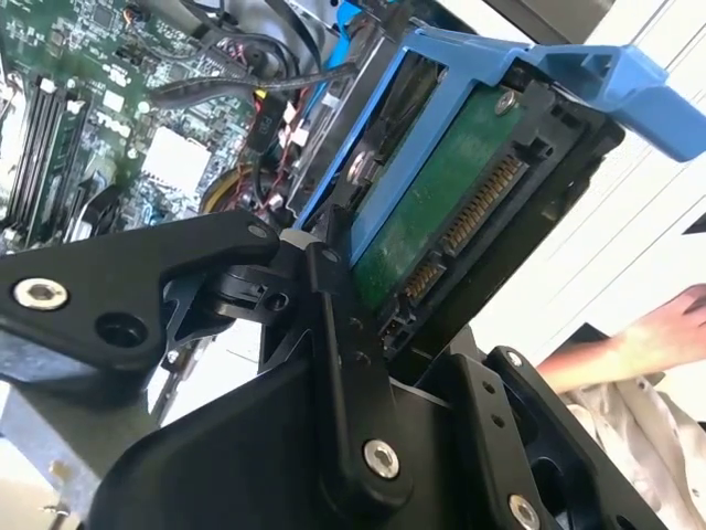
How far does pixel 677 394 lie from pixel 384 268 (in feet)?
3.317

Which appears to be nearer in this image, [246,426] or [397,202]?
[246,426]

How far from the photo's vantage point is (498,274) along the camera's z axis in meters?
0.100

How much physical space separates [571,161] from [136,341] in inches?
3.39

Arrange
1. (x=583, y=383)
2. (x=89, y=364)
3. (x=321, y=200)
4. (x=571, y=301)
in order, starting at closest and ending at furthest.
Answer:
(x=89, y=364) → (x=321, y=200) → (x=571, y=301) → (x=583, y=383)

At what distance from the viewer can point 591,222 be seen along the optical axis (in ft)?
1.357

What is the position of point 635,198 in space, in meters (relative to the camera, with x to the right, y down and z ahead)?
(0.263, -0.060, 0.401)

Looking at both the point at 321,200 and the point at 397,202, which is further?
the point at 321,200

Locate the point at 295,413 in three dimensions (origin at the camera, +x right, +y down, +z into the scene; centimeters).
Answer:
(-1.0, 2.6, 7.4)

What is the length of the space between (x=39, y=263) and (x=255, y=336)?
21.3 centimetres

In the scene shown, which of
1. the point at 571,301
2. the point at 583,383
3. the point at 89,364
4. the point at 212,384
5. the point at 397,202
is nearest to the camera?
the point at 89,364

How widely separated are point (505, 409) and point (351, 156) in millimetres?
125

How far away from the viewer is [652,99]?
73 millimetres

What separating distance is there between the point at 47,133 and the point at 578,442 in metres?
0.402

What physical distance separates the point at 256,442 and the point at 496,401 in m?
0.053

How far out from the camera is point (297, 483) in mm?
64

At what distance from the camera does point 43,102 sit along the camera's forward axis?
0.330 metres

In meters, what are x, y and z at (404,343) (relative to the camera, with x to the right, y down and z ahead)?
(0.013, 0.021, 0.111)

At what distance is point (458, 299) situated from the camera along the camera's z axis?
0.104 metres

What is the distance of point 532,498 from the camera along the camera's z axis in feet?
0.240

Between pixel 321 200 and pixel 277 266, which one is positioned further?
pixel 321 200

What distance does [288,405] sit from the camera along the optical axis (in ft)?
0.245

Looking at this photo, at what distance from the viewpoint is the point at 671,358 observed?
0.603 meters
